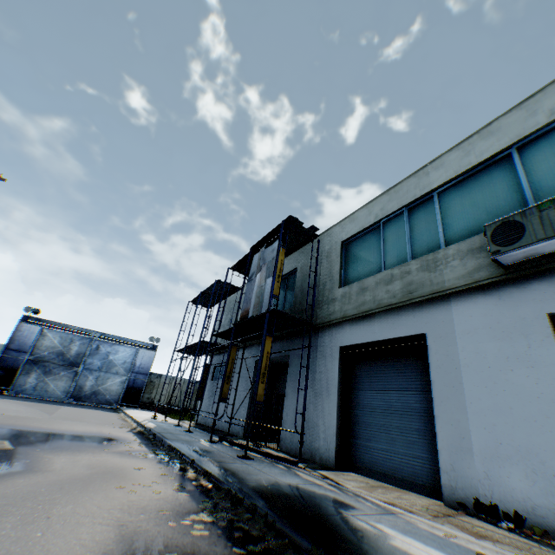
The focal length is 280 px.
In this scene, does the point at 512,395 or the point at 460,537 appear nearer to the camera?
the point at 460,537

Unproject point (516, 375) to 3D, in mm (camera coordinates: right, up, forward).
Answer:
(5112, -2087, 5938)

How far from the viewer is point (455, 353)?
23.3 feet

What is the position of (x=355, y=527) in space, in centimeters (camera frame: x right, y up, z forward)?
(112, -358, 397)

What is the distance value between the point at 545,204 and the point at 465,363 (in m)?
3.93

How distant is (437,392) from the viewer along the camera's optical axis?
716cm

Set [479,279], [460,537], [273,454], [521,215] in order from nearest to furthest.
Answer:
[460,537], [521,215], [479,279], [273,454]

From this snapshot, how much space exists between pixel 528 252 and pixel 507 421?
361 cm

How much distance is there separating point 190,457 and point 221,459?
890mm

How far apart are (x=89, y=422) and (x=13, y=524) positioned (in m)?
11.8

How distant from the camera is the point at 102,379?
85.2 ft

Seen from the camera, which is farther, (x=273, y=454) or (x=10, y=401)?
(x=10, y=401)

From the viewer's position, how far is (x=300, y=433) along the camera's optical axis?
954 cm

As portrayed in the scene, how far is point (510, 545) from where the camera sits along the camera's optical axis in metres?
4.25

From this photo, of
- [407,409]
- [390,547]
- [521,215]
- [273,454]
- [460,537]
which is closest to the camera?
[390,547]

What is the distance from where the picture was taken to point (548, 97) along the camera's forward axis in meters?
7.20

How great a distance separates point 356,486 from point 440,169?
9.78m

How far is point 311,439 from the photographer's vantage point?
10.3 meters

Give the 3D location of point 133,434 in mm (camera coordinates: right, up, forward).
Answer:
(-5854, -6346, 11250)

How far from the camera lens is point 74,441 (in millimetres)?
7977

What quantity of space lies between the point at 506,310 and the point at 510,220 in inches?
81.9

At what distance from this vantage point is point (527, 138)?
24.3 ft

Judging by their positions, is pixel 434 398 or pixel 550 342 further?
pixel 434 398
